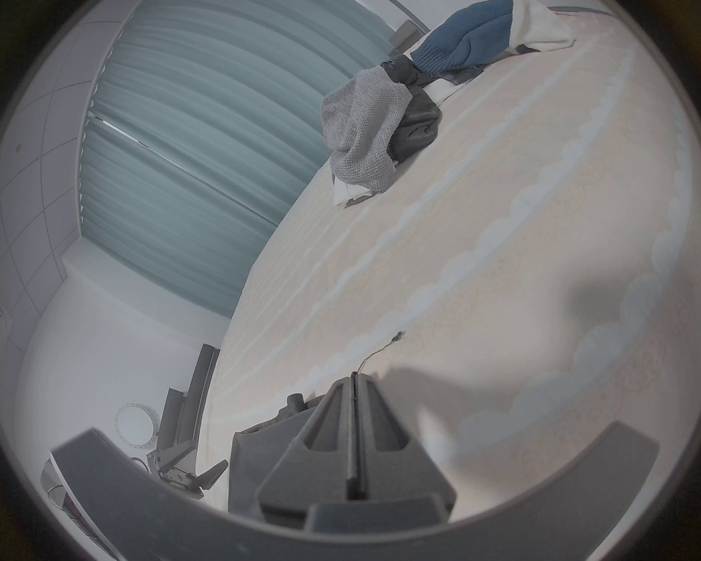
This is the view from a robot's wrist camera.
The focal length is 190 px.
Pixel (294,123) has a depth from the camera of 1006 mm.
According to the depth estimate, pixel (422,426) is 76 mm from the camera.
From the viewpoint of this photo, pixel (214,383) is 653 mm away.
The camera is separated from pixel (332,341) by 162 mm.
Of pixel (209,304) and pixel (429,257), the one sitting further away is pixel (209,304).
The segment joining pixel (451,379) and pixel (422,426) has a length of 28 mm.
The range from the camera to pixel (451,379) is 78 mm.
